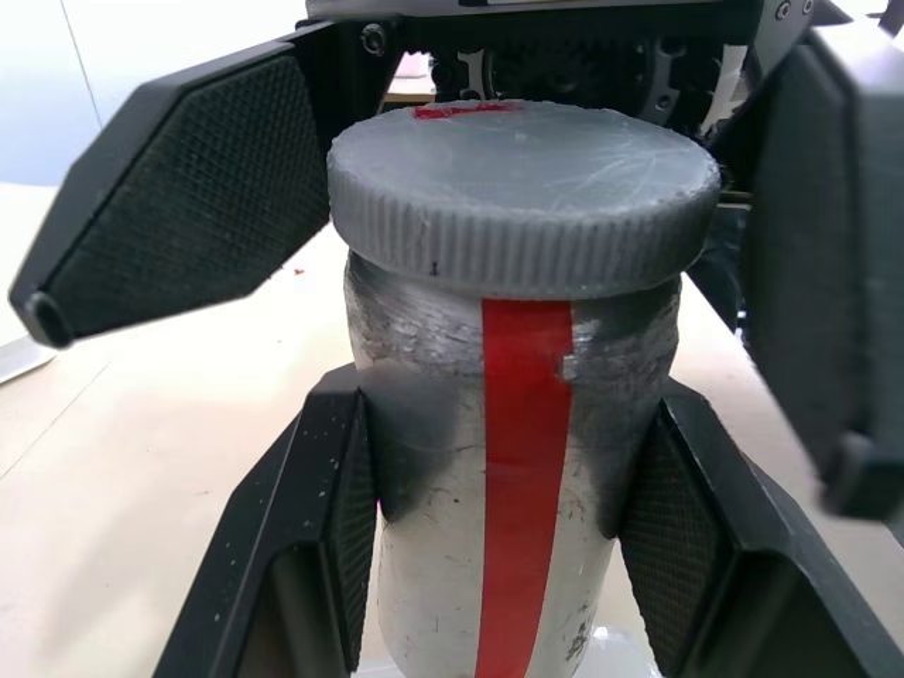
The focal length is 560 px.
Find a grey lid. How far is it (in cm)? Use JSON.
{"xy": [519, 198], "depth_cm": 5.6}
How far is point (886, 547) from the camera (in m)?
0.222
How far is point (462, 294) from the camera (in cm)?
5.9
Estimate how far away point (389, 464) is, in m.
0.076
